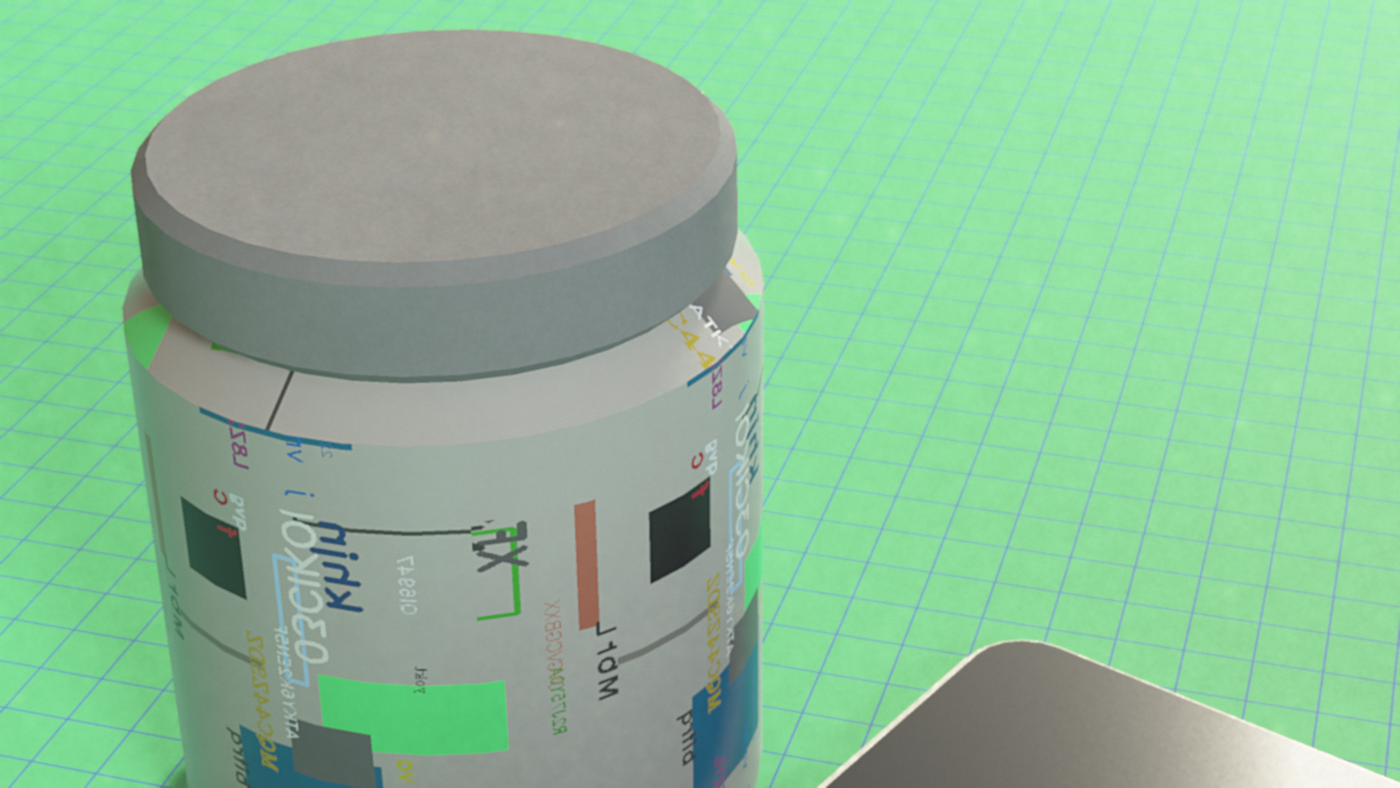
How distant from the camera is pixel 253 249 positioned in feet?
0.897

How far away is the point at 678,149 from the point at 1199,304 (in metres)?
0.199

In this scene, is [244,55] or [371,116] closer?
[371,116]

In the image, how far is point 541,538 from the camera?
0.930 feet

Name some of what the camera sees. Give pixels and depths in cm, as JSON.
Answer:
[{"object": "jar", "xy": [453, 419], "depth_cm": 27.6}]

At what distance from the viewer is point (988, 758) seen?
13.28 inches

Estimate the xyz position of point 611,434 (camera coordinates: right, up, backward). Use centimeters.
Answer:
(-1.0, -0.5, -28.2)

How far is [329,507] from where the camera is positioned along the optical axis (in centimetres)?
28.0

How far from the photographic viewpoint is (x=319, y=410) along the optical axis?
10.91 inches

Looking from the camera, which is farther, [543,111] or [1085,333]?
[1085,333]

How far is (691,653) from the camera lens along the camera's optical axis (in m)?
0.306

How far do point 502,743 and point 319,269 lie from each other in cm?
6.3

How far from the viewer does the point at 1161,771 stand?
334mm

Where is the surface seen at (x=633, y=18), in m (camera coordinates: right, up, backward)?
(-0.016, 0.090, -0.599)

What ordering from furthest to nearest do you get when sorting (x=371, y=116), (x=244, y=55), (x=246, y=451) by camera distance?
(x=244, y=55)
(x=371, y=116)
(x=246, y=451)

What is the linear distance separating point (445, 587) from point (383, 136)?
0.055 meters

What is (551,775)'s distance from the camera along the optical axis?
11.82 inches

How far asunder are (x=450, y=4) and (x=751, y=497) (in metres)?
0.323
